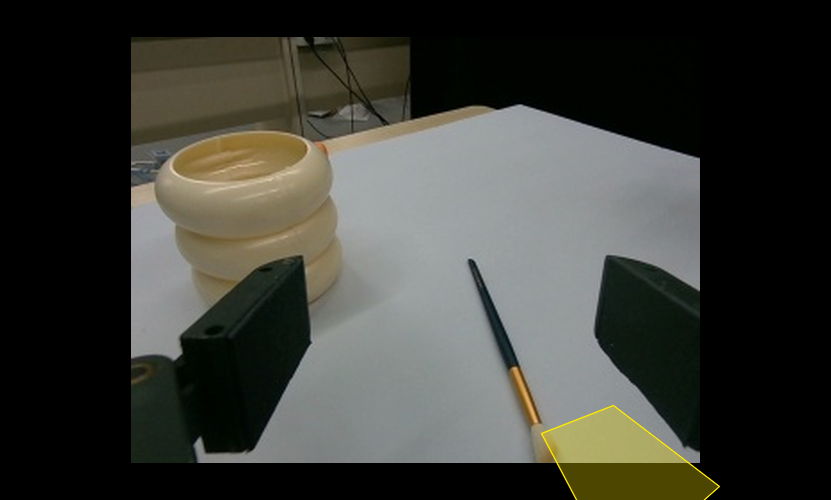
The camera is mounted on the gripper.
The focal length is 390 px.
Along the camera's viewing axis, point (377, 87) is 186.4 centimetres out.
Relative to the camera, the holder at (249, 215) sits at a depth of 20.9 centimetres.
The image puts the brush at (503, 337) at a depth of 24.3 centimetres.
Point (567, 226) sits 36.6 centimetres from the camera.
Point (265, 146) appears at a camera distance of 28.0 centimetres.
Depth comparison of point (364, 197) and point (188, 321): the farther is point (364, 197).
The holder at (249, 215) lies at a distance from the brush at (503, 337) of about 16.6 centimetres.
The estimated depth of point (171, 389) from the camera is 5.8 centimetres.
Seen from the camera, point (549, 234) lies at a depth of 35.2 centimetres.
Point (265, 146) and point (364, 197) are 13.4 centimetres apart.
